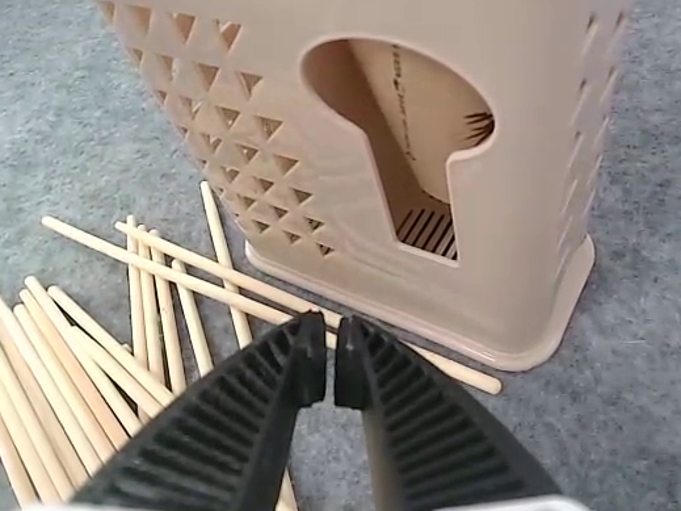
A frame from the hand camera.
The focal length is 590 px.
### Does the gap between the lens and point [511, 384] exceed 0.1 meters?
Yes

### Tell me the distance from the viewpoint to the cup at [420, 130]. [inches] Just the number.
5.8

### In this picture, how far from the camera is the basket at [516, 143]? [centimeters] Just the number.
12.6

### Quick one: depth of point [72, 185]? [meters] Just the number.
0.336

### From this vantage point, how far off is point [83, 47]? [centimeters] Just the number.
43.2

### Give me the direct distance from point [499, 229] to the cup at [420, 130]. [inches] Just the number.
1.3

